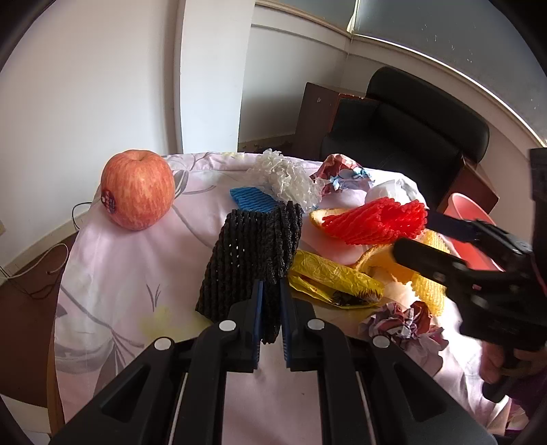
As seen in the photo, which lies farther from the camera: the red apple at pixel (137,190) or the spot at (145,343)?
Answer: The red apple at pixel (137,190).
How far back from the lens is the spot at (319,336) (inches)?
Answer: About 2.8 inches.
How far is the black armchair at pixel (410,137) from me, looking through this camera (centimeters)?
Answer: About 86.8 centimeters.
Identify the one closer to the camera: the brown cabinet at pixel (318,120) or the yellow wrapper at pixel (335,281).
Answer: The yellow wrapper.
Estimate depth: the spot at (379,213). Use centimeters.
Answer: About 12.6 centimeters.
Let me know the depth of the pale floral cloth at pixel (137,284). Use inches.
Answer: About 5.9 inches.
